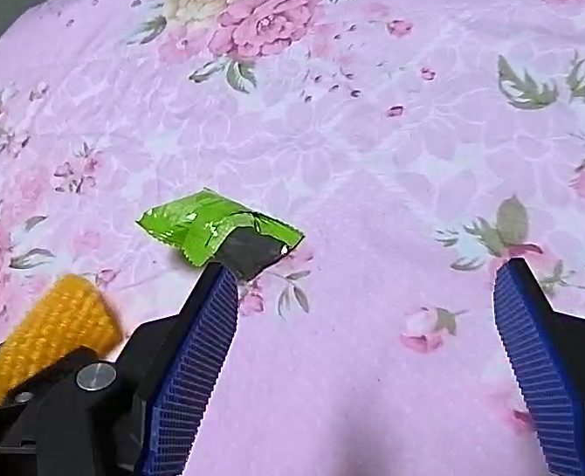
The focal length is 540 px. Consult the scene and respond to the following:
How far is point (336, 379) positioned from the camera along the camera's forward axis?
0.215 metres

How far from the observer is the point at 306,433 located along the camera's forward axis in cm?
20.6

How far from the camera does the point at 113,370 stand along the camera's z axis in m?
0.085

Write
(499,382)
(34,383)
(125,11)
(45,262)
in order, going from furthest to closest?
1. (125,11)
2. (45,262)
3. (34,383)
4. (499,382)

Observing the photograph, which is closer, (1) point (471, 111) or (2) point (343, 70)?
(1) point (471, 111)

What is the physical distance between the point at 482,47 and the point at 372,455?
8.91 inches

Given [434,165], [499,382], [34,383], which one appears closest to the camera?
[499,382]

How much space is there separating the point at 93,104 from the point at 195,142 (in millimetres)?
109

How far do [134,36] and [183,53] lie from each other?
64 millimetres

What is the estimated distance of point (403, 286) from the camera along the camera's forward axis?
0.227 m

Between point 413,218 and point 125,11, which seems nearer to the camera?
point 413,218

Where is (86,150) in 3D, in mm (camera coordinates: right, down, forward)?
(-141, -54, 343)

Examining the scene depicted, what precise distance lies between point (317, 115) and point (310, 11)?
99 millimetres

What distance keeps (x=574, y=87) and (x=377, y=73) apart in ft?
0.374

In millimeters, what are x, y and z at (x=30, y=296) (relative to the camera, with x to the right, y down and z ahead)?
(-156, 40, 292)

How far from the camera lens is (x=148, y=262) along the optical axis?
0.277 meters

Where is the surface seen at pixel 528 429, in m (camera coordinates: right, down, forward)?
(0.084, 0.074, 0.177)

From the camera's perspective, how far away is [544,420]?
0.083 m

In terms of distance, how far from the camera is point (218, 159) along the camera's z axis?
300 mm

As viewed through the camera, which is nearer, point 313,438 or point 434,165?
point 313,438

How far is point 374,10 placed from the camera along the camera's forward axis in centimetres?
32.8

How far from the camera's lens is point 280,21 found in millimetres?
349
